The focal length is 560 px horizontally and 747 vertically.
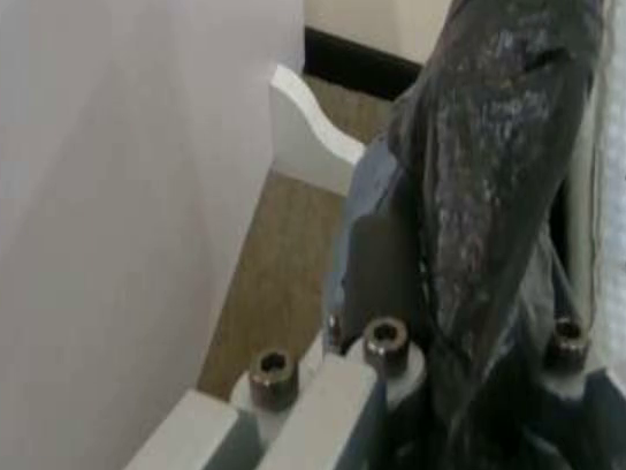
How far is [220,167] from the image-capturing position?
444 millimetres

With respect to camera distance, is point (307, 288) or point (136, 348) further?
point (307, 288)

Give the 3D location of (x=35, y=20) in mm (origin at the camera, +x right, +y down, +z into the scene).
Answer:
(-99, -58, 216)

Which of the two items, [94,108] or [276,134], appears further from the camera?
[276,134]

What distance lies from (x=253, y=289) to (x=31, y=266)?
311 millimetres

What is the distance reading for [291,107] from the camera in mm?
544

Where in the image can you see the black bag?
[493, 137]

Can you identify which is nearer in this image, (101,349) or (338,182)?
(101,349)

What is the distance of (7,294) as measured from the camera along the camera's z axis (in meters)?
0.236

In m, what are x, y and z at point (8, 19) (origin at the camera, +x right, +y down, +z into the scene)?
(-0.102, -0.055, 0.203)

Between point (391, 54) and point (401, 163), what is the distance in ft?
1.709

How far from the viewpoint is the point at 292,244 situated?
22.53 inches

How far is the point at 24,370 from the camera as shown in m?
0.257

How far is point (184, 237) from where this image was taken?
402 mm

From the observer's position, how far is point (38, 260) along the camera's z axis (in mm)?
249

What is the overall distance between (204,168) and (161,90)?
0.298 feet

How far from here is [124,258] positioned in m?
0.323

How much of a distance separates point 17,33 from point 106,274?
118 millimetres
